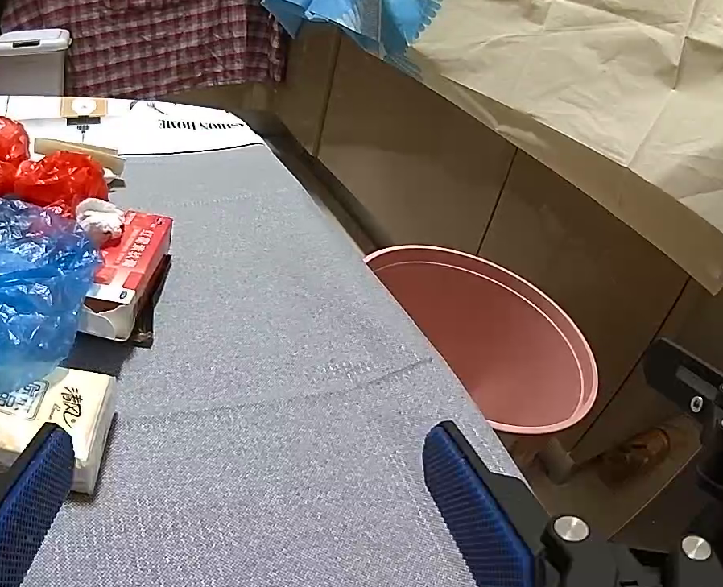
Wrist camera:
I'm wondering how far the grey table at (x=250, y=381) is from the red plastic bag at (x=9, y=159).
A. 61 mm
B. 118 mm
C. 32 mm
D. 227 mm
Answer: D.
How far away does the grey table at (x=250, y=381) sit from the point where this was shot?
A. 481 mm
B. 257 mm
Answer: B.
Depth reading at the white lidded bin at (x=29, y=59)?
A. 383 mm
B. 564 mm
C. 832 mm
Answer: C.
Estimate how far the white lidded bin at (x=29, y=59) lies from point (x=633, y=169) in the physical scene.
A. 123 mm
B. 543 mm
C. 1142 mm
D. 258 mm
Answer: C.
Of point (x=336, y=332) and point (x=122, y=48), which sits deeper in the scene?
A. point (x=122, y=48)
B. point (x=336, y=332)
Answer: A.
